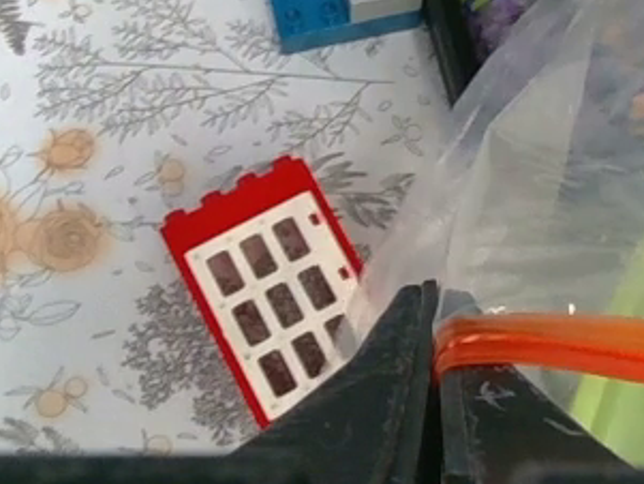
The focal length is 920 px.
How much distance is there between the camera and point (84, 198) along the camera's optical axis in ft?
1.34

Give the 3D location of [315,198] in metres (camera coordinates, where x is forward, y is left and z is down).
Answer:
(0.372, 0.001, -0.018)

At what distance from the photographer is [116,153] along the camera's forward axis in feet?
1.35

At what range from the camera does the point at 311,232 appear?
1.207 feet

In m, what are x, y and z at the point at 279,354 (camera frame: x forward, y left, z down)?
(0.358, 0.015, 0.042)

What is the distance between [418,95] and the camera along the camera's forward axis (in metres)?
0.41

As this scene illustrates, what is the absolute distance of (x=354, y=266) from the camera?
1.195 feet

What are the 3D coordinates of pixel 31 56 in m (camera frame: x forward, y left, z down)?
(0.422, 0.126, -0.082)

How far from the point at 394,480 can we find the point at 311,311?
287mm

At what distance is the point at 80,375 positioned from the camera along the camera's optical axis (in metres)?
0.39

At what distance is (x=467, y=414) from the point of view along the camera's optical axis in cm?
9.1

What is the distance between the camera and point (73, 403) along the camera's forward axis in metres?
0.39

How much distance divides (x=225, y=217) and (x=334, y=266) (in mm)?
47

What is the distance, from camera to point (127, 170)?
41.0 cm

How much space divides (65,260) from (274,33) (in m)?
0.13
